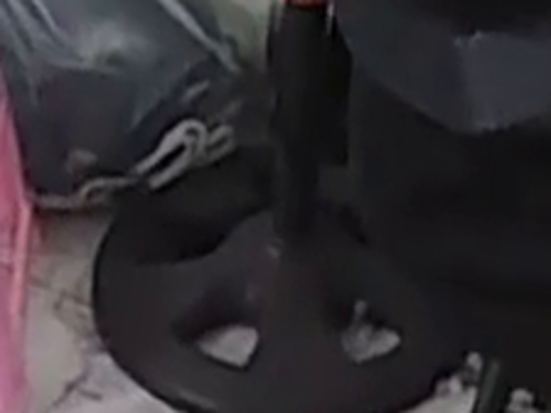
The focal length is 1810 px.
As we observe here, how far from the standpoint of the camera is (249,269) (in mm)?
1726

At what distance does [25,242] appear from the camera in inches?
68.17

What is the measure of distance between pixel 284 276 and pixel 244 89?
7.97 inches

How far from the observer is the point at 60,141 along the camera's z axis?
1.760m

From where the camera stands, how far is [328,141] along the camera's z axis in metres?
1.737

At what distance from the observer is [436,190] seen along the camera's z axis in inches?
36.68

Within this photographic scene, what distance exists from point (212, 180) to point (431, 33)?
3.309ft

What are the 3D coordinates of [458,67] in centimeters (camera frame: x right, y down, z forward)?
(8.1, -6.1, 79.6)

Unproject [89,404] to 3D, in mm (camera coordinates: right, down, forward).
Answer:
(-165, 178, 1671)

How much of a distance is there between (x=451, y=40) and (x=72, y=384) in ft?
3.152

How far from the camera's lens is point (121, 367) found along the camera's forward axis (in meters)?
1.665

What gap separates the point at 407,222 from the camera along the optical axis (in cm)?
92.4

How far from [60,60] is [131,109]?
0.083 meters

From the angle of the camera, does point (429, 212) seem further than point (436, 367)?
No

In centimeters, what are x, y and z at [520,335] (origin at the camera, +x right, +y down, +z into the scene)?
(13.0, 6.9, 95.9)

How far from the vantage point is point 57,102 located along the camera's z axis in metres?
1.742

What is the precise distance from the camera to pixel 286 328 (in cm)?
169.6

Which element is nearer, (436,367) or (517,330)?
(517,330)

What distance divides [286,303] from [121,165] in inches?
8.22

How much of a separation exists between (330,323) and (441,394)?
14.0 centimetres
